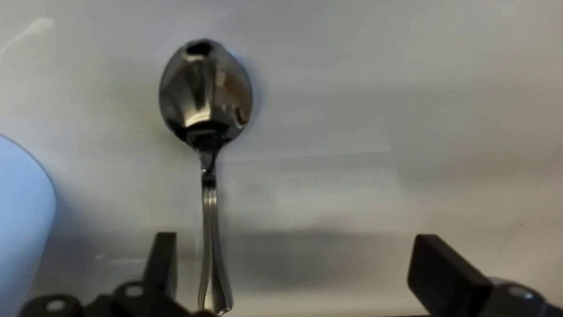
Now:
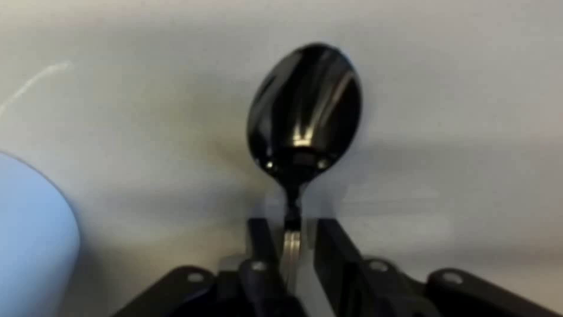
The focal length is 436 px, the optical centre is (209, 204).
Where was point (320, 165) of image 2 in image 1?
[222, 136]
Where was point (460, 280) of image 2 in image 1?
on the gripper
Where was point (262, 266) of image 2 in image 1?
on the gripper
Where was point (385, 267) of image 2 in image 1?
on the gripper
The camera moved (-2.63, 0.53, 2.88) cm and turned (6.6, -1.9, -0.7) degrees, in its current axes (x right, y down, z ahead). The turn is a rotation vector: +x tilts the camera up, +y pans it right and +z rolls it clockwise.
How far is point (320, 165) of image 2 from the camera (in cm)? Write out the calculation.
Same point in image 1: (222, 136)
Lens distortion: small
With the camera's turn undone = (222, 136) rotated by (-6.6, 1.9, 0.7) degrees = (237, 187)
Shift in x = 237 - 320 = -83 px
Pixels from centre = 237 - 209 = 28 px
Depth = (focal length · move right - pixels from centre · move ahead) / shift = (436 · (-2.63) - 28 · 2.88) / (-83) = (-1146.68 - 80.64) / (-83) = -1227.32 / (-83) = 14.8 cm
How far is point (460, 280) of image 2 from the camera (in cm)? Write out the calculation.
Same point in image 1: it moves with the camera, so can't triangulate
Depth by eye ≈ 11.8 cm
